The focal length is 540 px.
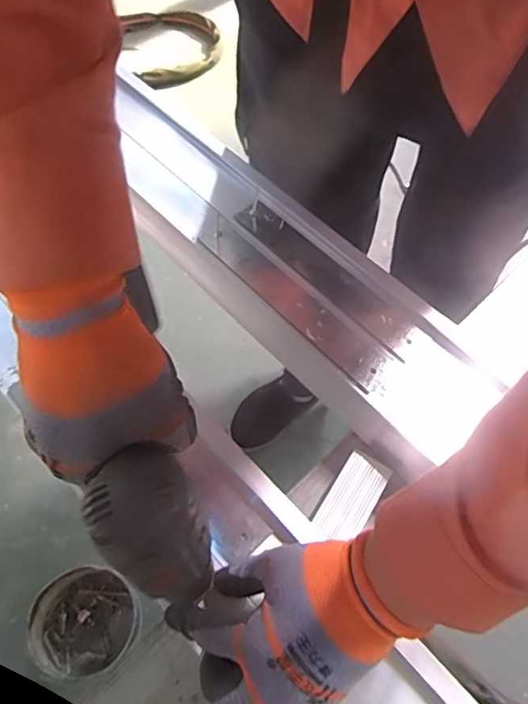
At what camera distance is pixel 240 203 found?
23.90 inches

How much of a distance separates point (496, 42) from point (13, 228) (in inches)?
15.59

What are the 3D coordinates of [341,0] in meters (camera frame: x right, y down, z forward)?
(0.047, -0.211, 0.326)

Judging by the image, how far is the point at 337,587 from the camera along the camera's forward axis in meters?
0.324

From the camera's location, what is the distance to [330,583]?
0.328m

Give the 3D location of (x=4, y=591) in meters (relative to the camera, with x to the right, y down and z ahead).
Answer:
(-0.448, 0.414, 0.934)

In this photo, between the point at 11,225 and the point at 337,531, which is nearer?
the point at 11,225

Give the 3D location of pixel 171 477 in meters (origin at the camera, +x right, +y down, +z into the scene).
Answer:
(-0.045, 0.061, 0.261)

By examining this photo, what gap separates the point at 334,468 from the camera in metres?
0.527

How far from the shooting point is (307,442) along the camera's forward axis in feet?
3.628

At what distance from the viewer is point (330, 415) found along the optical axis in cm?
111.7

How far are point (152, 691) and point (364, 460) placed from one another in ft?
0.848

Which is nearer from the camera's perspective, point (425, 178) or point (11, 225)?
point (11, 225)

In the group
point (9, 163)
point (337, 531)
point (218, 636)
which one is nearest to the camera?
point (9, 163)

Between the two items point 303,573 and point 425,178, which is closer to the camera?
point 303,573

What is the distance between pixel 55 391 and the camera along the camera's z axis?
10.98 inches

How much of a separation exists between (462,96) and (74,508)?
0.920m

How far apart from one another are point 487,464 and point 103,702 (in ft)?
1.193

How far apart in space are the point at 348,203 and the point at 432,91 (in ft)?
0.521

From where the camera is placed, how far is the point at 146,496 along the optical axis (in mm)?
257

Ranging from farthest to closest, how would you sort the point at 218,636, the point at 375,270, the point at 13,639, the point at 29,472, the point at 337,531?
the point at 29,472 > the point at 13,639 > the point at 375,270 > the point at 337,531 > the point at 218,636

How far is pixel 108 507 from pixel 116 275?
11.0cm

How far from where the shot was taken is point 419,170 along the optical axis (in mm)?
709
